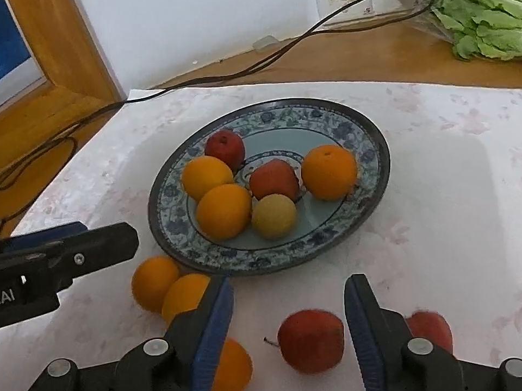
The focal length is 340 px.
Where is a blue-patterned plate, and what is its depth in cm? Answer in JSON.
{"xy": [285, 130], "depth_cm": 28.1}
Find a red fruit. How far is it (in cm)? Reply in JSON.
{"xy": [309, 336], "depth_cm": 13.6}
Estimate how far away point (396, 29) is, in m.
0.420
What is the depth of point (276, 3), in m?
0.437
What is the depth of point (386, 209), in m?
0.208
